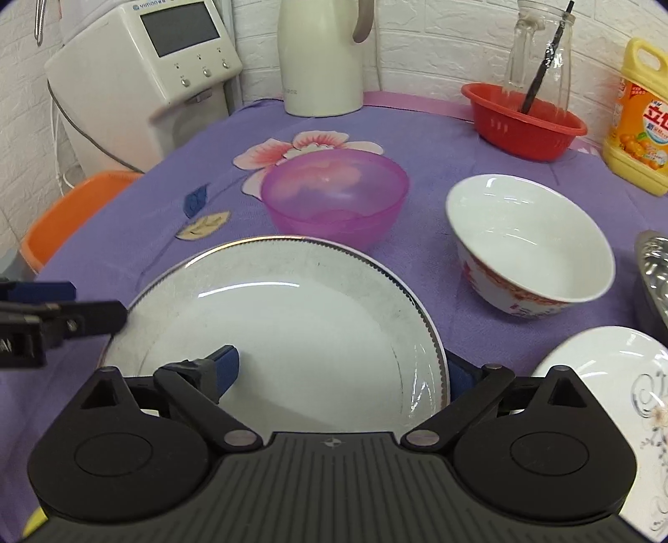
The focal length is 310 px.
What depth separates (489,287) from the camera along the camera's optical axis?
149 millimetres

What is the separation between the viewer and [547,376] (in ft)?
0.24

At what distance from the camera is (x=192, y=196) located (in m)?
0.28

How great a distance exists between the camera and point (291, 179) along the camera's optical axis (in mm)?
227

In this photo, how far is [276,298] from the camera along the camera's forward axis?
0.513 feet

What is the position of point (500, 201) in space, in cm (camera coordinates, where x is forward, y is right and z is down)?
(18.9, 11.4, -4.8)

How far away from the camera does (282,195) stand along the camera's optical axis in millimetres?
217

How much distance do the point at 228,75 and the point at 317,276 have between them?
1.750ft

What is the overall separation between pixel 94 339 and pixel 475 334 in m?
0.25

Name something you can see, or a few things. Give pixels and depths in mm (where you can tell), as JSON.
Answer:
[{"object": "glass bottle", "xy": [538, 54]}, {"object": "metal dish", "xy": [654, 267]}, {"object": "translucent pink bowl", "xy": [336, 196], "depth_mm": 248}, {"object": "white bowl", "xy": [530, 246], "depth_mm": 188}, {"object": "red basket", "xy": [524, 125], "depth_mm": 279}, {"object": "wide white plate", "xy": [292, 330], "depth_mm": 147}]

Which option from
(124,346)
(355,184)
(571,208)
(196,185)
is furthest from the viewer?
(196,185)

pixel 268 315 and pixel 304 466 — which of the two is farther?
pixel 268 315

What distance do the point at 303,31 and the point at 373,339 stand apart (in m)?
0.42

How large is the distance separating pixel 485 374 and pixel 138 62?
55.5cm

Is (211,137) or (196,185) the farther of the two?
(211,137)

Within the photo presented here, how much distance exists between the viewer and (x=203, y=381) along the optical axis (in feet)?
0.29

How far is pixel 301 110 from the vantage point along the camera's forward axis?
16.76 inches

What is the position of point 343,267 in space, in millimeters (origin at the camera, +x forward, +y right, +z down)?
(152, 4, -2)
